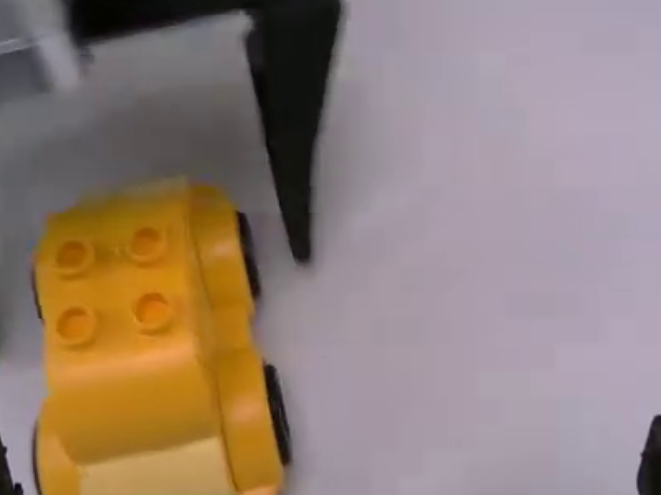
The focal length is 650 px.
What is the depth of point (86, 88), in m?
0.24
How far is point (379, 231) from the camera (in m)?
0.21
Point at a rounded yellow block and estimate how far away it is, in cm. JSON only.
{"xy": [159, 439], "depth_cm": 14.4}
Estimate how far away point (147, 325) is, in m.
0.14
